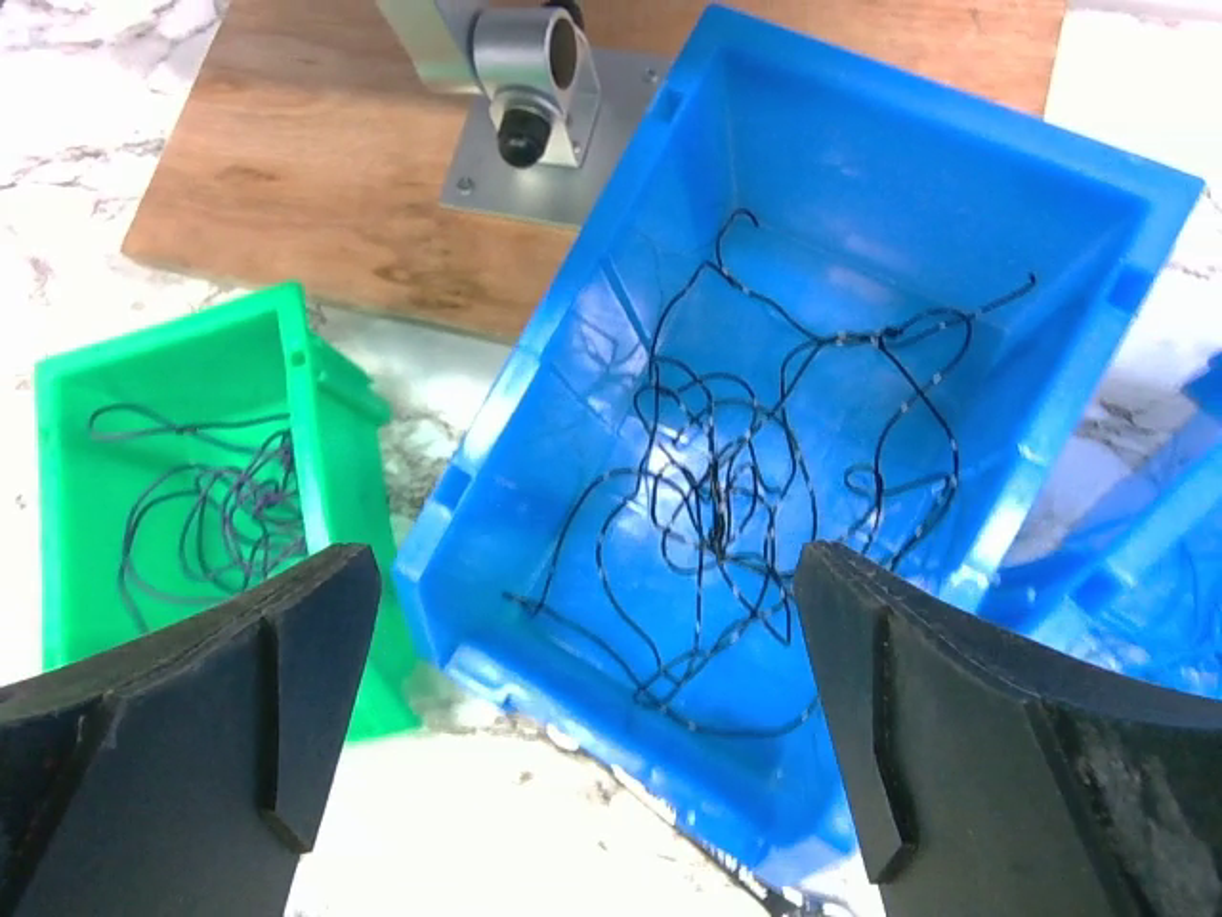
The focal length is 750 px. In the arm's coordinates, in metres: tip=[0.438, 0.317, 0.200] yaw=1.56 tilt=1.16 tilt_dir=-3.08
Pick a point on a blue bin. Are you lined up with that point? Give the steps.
Blue bin: at (1070, 251)
Spot straight below the gripper: (668, 625)
Offset right in the picture ≈ 0.136 m
Offset up in the picture ≈ 0.102 m
Picture right, in the arm's axes = (cos(yaw), sin(yaw)) = (cos(1.56), sin(1.56)) = (0.011, 1.000)
Picture up, in the arm's axes = (-sin(yaw), cos(yaw)) = (-1.000, 0.011)
Move = offset right · picture right + offset up · picture up = 0.136 · (0.011, 1.000) + 0.102 · (-1.000, 0.011) = (-0.101, 0.137) m
New position = tip + move = (0.438, 0.317) + (-0.101, 0.137) = (0.337, 0.454) m
Length of the move = √((-0.101)² + 0.137²) = 0.170 m
Lined up (within 0.02 m)? 0.170 ≥ 0.02, so no
